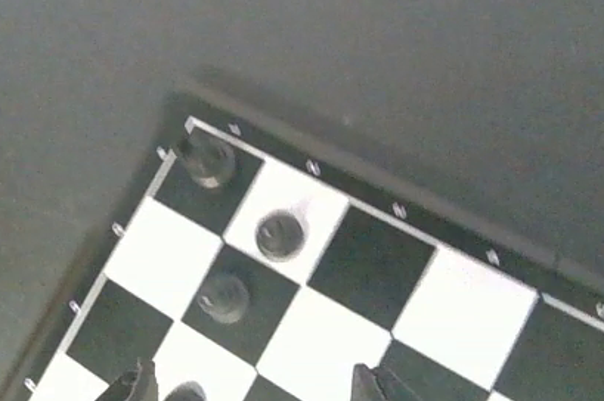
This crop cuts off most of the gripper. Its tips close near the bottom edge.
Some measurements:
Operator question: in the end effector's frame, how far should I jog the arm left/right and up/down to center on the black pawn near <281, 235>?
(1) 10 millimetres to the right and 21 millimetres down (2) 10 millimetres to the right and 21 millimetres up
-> (1)
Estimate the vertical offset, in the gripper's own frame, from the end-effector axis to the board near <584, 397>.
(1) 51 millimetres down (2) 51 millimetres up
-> (1)
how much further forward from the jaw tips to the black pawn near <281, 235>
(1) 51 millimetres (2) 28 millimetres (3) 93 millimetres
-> (3)
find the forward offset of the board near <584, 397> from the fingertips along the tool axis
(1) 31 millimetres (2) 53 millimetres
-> (2)
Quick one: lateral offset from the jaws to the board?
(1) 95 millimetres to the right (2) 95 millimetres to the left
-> (1)
